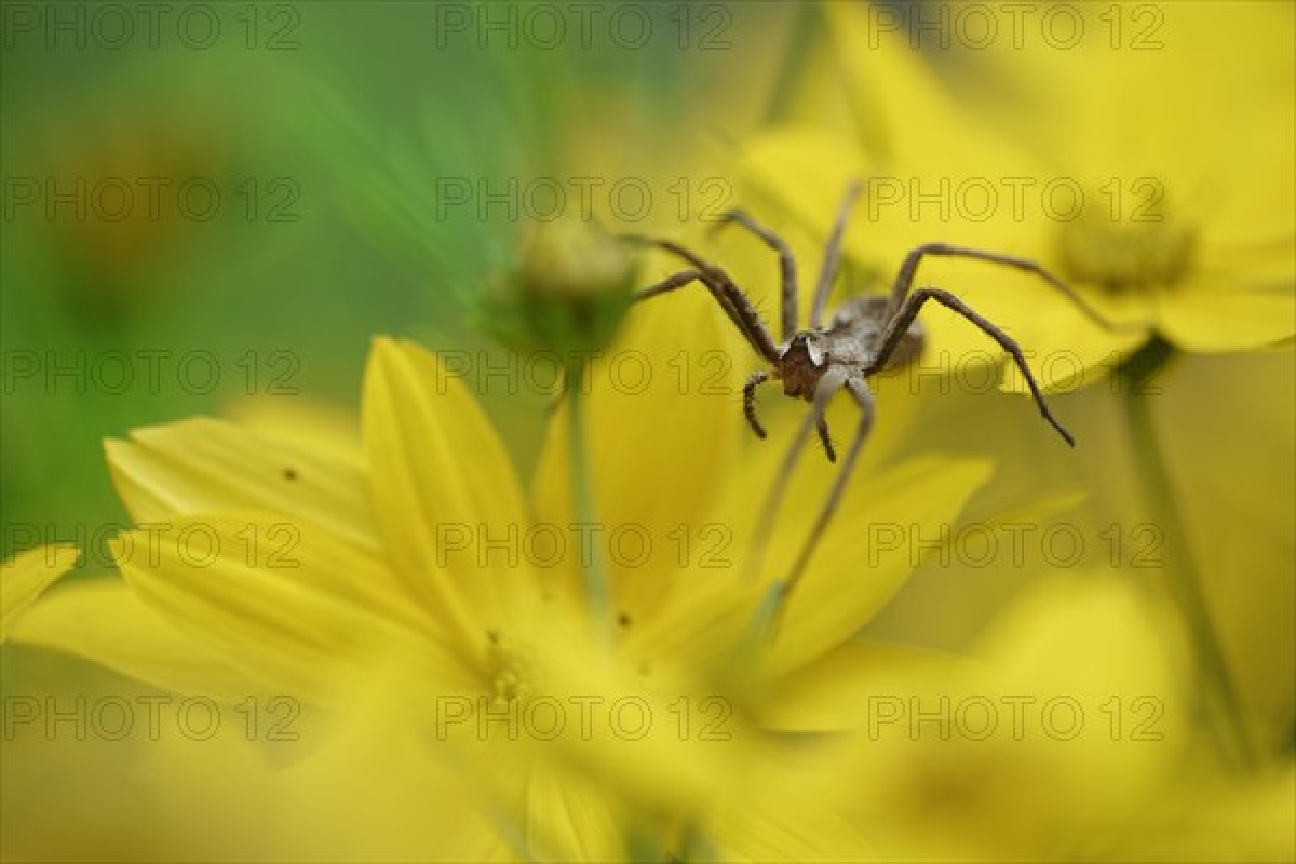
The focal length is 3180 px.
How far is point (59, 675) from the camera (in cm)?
18.1
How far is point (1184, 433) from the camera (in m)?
0.240
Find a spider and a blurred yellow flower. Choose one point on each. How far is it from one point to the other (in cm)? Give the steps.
Spider: pixel (839, 344), depth: about 21.3 cm
Blurred yellow flower: pixel (493, 597), depth: about 18.1 cm
Gap across the image: about 2.6 cm
Depth gap = 21.3 - 18.1 = 3.2 cm
Total distance = sqrt(gap across the image^2 + depth gap^2) = sqrt(2.6^2 + 3.2^2) = 4.1 cm
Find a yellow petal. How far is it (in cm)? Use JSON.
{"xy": [441, 487], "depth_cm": 17.8}
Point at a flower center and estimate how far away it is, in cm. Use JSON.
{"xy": [1126, 251], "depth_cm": 22.1}
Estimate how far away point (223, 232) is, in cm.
21.1
